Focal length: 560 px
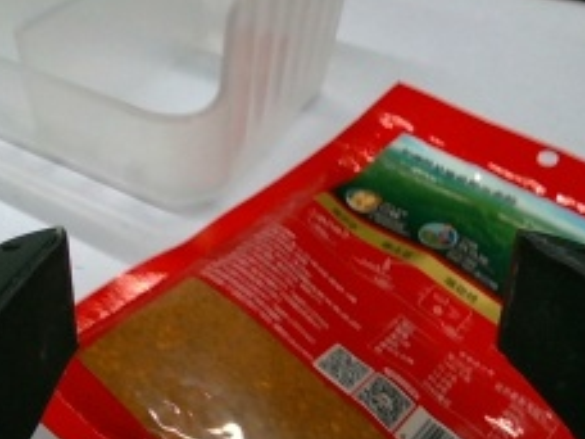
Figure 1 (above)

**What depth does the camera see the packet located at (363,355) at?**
Roughly 7.1 inches.

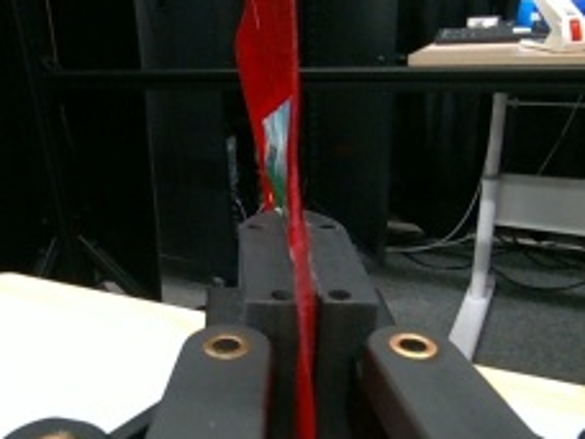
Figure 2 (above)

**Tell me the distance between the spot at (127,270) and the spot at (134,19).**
My estimate is 27.1 inches.

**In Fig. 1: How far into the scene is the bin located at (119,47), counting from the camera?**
It's 10.3 inches away.

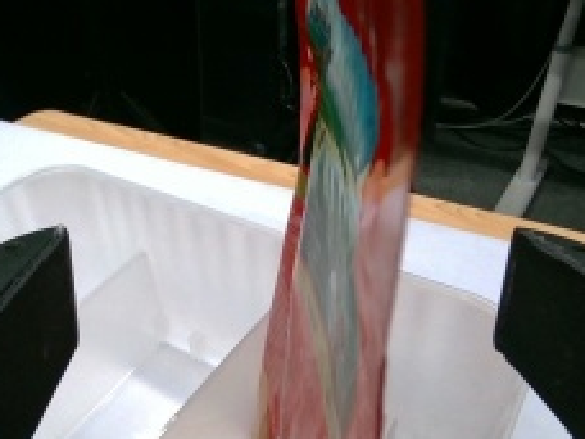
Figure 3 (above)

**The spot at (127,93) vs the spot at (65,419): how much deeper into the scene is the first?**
The gap is 49.7 inches.

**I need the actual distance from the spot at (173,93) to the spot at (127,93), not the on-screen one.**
About 5.2 inches apart.

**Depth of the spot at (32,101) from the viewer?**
53.7 inches or so.

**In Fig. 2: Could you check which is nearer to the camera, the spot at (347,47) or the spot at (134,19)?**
The spot at (134,19) is closer to the camera.

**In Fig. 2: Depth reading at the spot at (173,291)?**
The depth is 65.5 inches.

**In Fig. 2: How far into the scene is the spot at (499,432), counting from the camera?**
Roughly 2.3 inches.

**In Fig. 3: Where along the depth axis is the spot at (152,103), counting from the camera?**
The camera is 61.3 inches from the spot at (152,103).

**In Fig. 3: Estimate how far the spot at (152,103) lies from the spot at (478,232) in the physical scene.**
About 51.7 inches.

